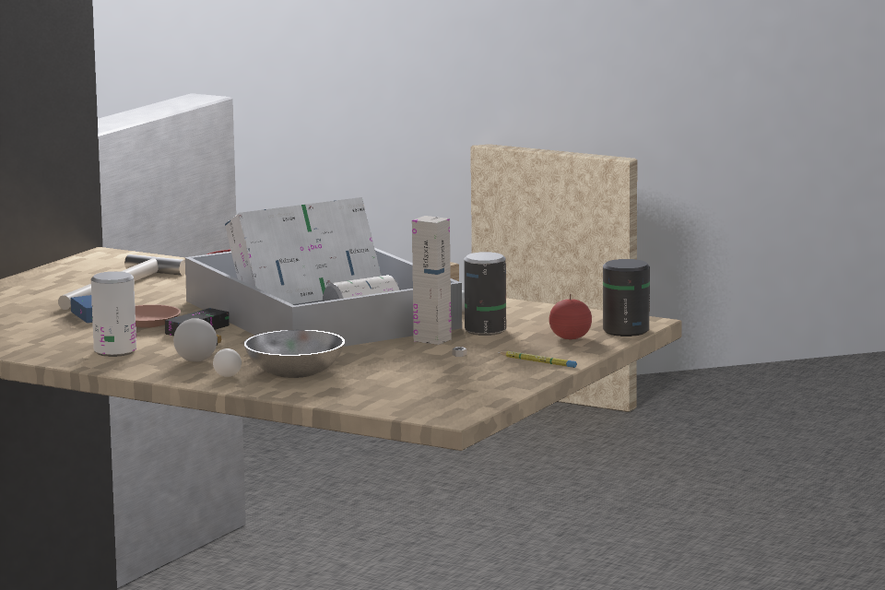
Query: distance camera the box near [302, 248]
Result: around 4.78 m
Query: Can you tell if the can near [113, 313] is more than 8 m away from the camera? Yes or no?
Result: no
Query: how far the pencil near [539, 359] from pixel [305, 147]
Result: around 2.86 m
Query: Tell me: pixel [38, 405] or the bowl near [294, 351], which is nearer the camera?
Result: the bowl near [294, 351]
Query: Estimate depth: the pencil near [539, 359].
Result: around 4.50 m
Query: Which is the closer of the two, pixel [117, 338] or pixel [305, 147]?
Result: pixel [117, 338]
Query: How far from the camera would you say pixel [45, 182] is?
Result: around 5.16 m
Query: how far apart pixel [45, 182] and the bowl near [294, 351]
Result: around 0.84 m
